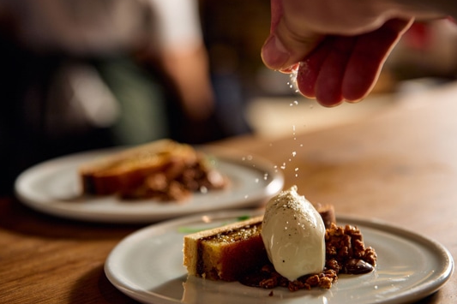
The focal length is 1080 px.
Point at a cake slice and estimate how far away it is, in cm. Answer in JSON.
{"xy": [231, 247], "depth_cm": 71.7}
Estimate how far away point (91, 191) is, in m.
1.006
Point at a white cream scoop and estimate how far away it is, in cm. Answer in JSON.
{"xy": [293, 235], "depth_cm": 70.9}
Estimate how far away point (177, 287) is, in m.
0.702
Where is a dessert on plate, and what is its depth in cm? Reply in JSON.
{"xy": [279, 247], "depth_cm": 70.9}
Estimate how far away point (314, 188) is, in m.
0.990
